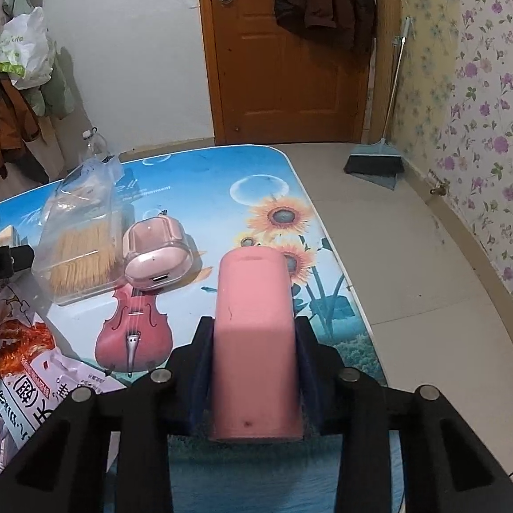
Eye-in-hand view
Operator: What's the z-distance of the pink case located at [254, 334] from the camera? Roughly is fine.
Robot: Depth: 10 cm.
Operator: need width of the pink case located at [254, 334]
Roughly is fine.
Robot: That'd be about 3 cm.
